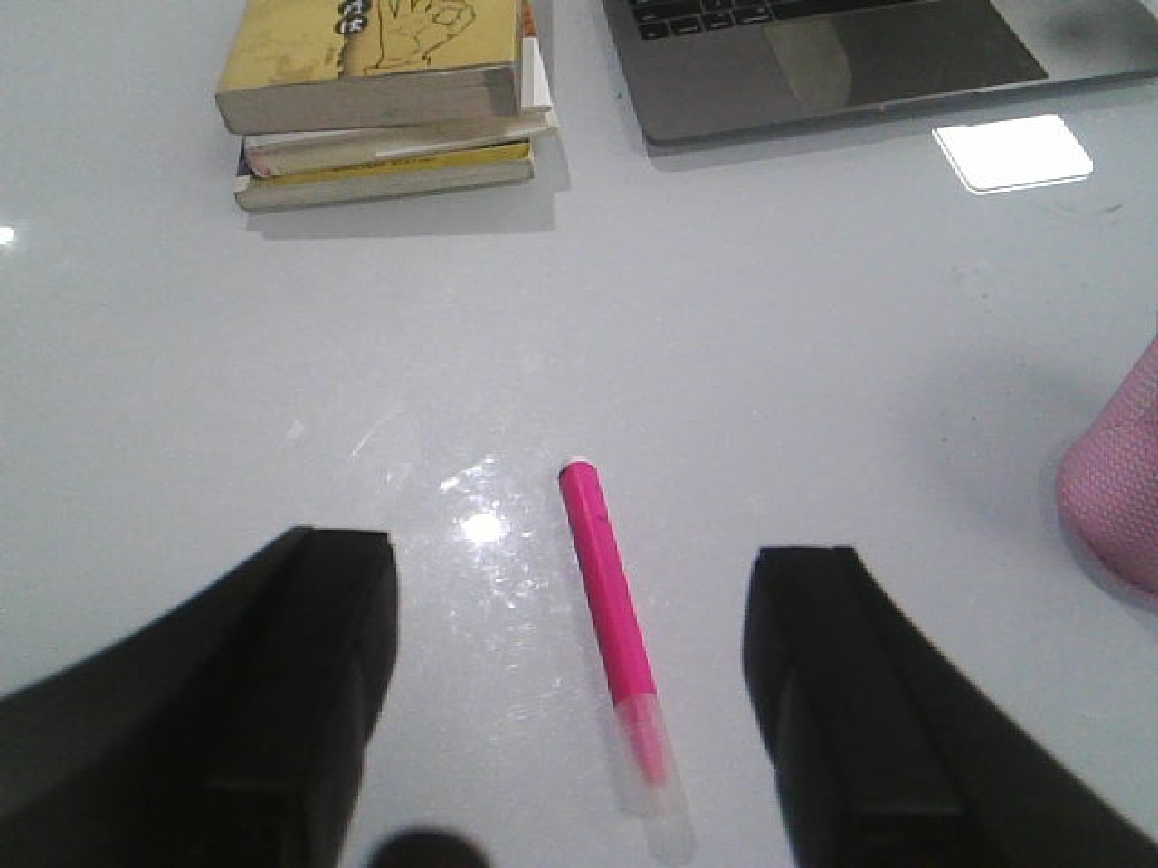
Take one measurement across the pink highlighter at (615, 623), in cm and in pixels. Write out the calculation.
True size ≈ 12.6 cm
Edge pixels: (574, 459), (664, 812)
Apparent size = sqrt((664 - 574)^2 + (812 - 459)^2) = 364 px
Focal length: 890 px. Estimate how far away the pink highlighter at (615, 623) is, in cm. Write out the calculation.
Distance = focal length * true size / apparent size = 890 * 12.6 / 364 = 30.8 cm
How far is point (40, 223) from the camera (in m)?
0.472
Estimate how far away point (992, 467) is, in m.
0.351
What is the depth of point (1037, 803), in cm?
6.9
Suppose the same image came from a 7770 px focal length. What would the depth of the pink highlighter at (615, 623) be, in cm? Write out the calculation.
Distance = focal length * true size / apparent size = 7770 * 12.6 / 364 = 269.0 cm
